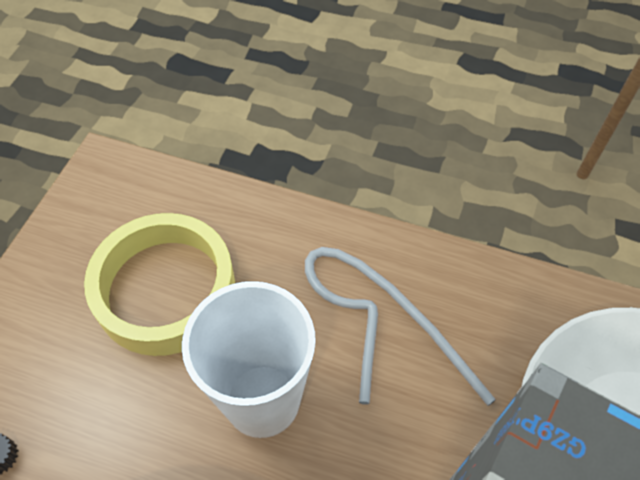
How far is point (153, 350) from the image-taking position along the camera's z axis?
1.346 ft

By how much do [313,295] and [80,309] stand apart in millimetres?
155

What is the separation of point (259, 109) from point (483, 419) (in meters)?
1.326

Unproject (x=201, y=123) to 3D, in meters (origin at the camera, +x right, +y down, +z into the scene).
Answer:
(-0.290, -0.285, 1.600)

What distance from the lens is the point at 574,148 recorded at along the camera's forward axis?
156.0cm

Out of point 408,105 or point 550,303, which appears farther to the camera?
point 408,105

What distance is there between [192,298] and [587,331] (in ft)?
0.835

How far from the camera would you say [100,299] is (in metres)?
0.412

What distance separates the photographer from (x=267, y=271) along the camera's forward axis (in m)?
0.451

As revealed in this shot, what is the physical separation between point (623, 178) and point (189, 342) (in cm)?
142.8

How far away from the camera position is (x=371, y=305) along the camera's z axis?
430mm

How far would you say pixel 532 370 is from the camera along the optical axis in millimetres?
387

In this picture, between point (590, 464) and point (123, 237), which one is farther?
point (123, 237)

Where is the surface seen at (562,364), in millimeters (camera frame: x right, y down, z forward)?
(148, 76, 400)

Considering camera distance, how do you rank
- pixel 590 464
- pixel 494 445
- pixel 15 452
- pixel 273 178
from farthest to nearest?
pixel 273 178 > pixel 15 452 > pixel 494 445 > pixel 590 464

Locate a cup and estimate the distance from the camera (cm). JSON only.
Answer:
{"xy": [251, 355], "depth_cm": 39.6}

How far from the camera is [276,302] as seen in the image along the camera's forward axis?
0.346m

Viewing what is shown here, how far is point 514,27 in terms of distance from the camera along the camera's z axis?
5.858 feet
